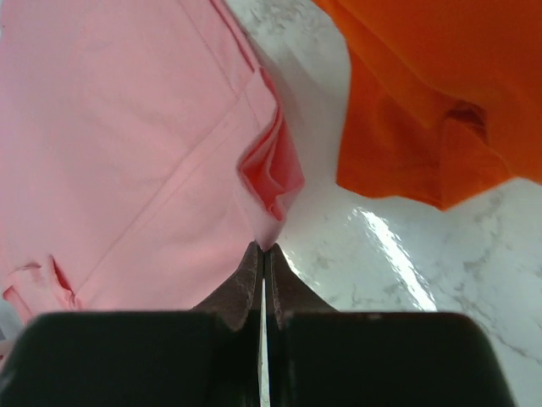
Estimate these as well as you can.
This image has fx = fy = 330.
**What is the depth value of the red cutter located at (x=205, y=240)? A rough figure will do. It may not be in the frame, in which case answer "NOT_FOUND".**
NOT_FOUND

**How far off is the point at (x=242, y=131) from the point at (x=450, y=372)? A rough figure will do.**
190 mm

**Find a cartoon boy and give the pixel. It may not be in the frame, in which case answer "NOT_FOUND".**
NOT_FOUND

